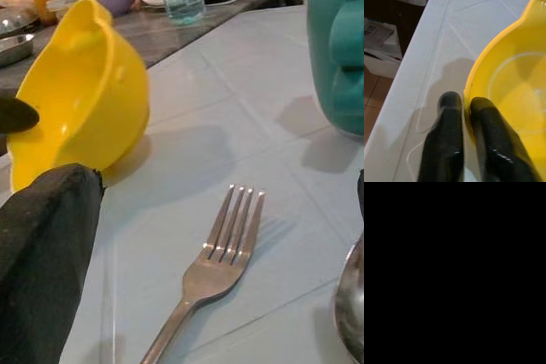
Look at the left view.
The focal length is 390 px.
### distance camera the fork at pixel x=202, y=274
16.7 cm

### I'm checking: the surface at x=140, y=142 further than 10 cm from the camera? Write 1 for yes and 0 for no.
1

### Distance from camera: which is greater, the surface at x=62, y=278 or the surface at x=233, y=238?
The surface at x=233, y=238

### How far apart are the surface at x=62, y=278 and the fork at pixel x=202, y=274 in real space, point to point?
9.7 cm

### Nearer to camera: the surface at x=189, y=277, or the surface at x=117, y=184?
The surface at x=189, y=277

